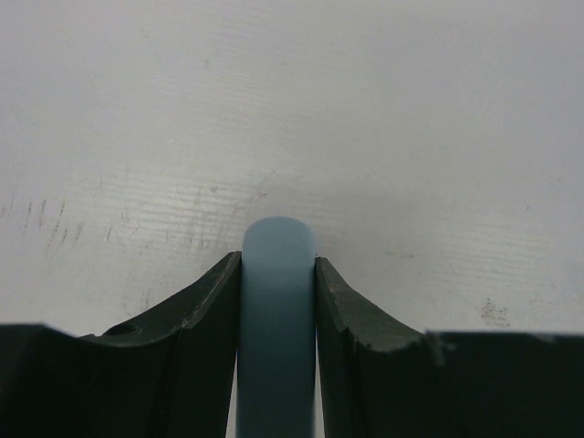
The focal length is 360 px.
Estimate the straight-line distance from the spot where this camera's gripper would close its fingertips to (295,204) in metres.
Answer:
0.05

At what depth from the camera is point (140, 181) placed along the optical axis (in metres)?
0.19

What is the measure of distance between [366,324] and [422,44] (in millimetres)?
184

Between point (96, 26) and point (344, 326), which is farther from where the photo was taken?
point (96, 26)

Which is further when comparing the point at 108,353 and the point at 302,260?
the point at 302,260

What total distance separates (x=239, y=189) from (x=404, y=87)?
0.357 ft

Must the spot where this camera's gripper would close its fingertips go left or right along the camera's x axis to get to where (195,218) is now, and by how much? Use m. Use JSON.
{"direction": "left", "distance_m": 0.045}

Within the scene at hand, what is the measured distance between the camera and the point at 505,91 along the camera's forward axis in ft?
0.67

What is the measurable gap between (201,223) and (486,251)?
0.527ft

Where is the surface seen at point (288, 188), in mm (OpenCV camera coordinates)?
(-1, -19, 195)

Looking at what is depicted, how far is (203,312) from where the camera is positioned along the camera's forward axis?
86mm

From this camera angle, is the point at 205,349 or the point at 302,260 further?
the point at 302,260

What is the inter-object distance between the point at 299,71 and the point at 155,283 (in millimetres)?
138

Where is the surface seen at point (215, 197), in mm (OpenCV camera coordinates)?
(-40, -14, 192)

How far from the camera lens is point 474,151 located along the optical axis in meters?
0.20

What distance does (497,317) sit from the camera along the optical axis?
203 mm

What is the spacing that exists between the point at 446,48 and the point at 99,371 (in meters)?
0.23

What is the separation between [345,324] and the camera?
3.09 inches

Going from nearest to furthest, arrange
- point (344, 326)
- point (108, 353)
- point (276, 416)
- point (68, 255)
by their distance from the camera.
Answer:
point (108, 353), point (344, 326), point (276, 416), point (68, 255)

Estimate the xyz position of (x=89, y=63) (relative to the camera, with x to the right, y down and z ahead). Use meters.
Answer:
(-0.106, -0.085, 0.189)

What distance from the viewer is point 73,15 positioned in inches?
7.41

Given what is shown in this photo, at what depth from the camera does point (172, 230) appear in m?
0.19

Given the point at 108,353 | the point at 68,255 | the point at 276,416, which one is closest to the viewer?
the point at 108,353

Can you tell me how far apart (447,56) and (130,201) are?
0.637 feet

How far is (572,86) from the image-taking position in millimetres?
208

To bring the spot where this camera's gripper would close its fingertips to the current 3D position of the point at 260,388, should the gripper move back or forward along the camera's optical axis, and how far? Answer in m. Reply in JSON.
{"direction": "back", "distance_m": 0.032}

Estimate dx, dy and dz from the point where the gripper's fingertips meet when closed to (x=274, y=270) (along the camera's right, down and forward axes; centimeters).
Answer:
(-0.1, 0.0, -2.0)
